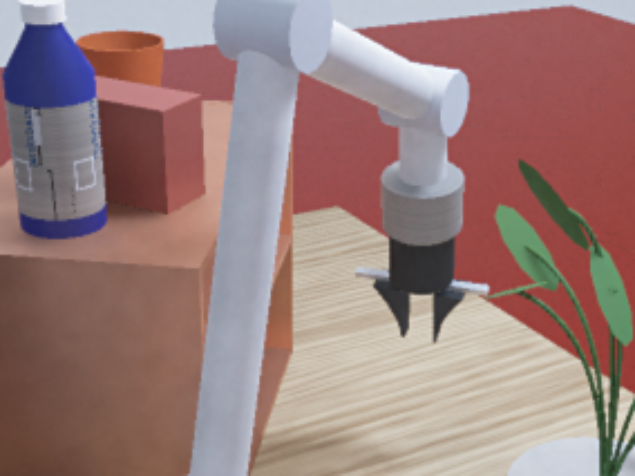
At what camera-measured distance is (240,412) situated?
2.568 feet

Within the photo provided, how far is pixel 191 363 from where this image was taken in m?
0.844

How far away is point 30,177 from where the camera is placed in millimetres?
845

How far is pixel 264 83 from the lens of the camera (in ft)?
2.427

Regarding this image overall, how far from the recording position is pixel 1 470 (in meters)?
0.907

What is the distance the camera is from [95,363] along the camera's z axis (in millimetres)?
856

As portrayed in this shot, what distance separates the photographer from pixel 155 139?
887mm

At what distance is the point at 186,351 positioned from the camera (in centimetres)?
84.1
